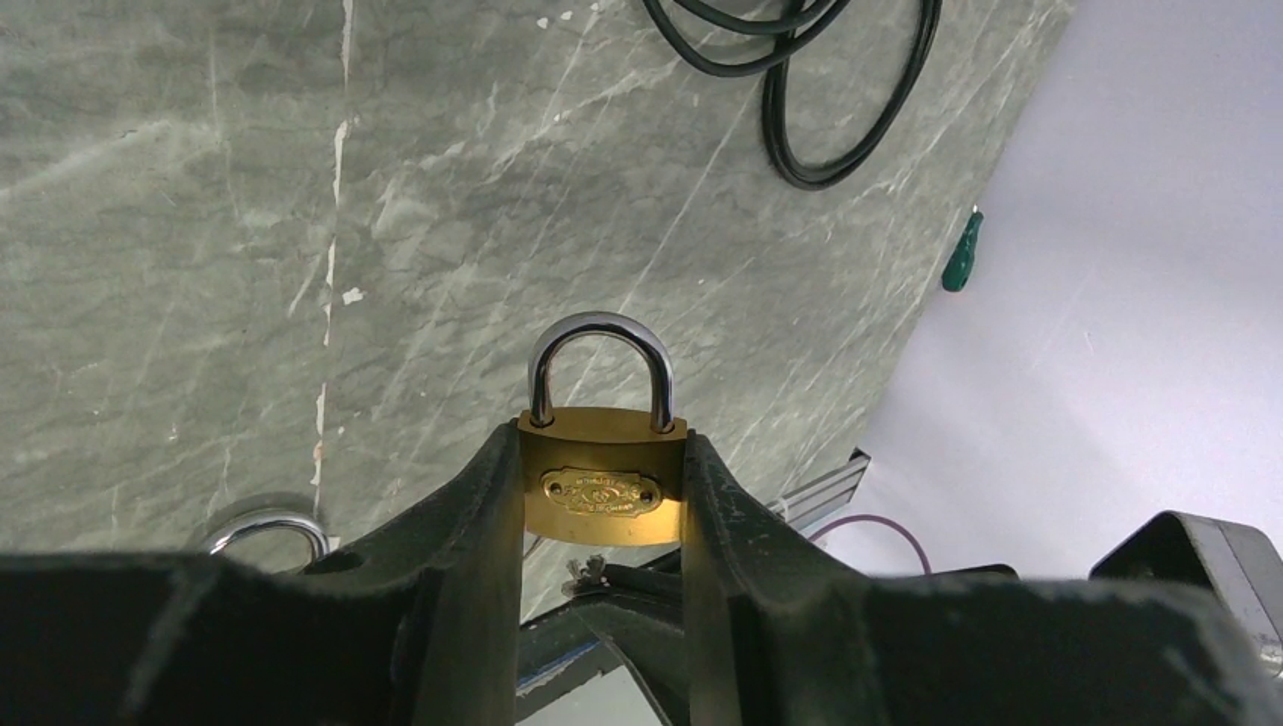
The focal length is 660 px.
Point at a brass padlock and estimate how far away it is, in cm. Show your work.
Location: (602, 454)
Opposite edges: (519, 428), (686, 428)
Apparent span = 686 - 519 = 167 px
Real span ≈ 3.5 cm
Distance from the camera = focal length * real span / apparent span = 660 * 3.5 / 167 = 13.8 cm
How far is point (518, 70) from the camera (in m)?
0.239
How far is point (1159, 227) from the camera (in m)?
0.576
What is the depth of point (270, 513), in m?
0.257
